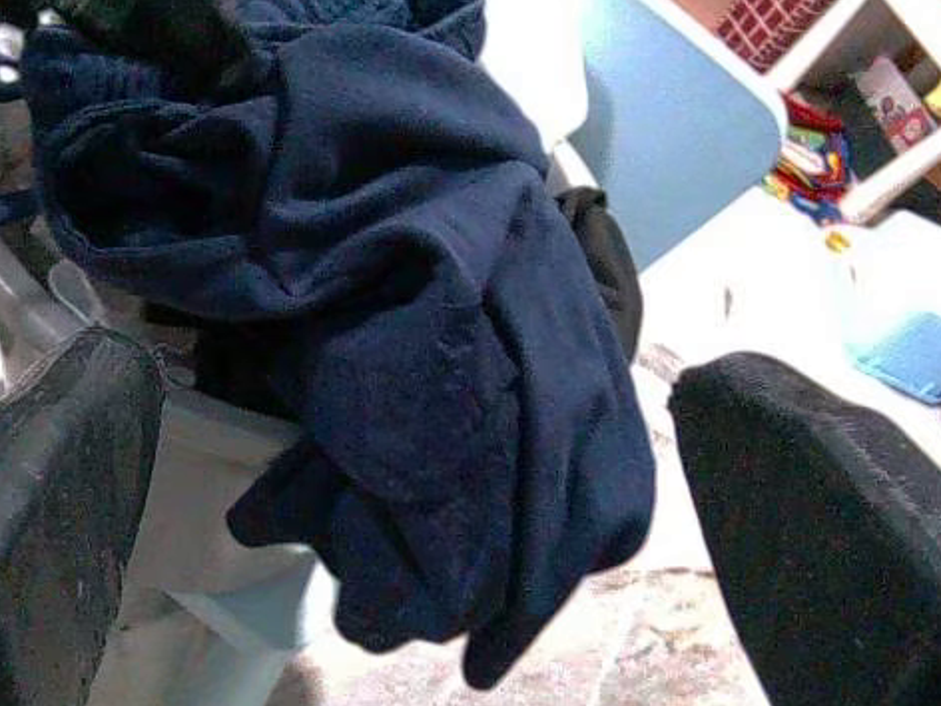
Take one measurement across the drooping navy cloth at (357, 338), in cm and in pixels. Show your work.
Physical size ≈ 21.3 cm
Endpoints: (253, 82), (497, 680)
Size in pixels = sqrt((497 - 253)^2 + (680 - 82)^2) = 646 px
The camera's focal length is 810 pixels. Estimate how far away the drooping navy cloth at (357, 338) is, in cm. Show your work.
Depth = focal length * physical size / size in pixels = 810 * 21.3 / 646 = 26.7 cm
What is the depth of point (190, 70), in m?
0.252
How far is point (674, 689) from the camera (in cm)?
97.8
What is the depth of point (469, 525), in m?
0.248
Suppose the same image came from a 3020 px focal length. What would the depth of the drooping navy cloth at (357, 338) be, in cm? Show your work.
Depth = focal length * physical size / size in pixels = 3020 * 21.3 / 646 = 99.6 cm
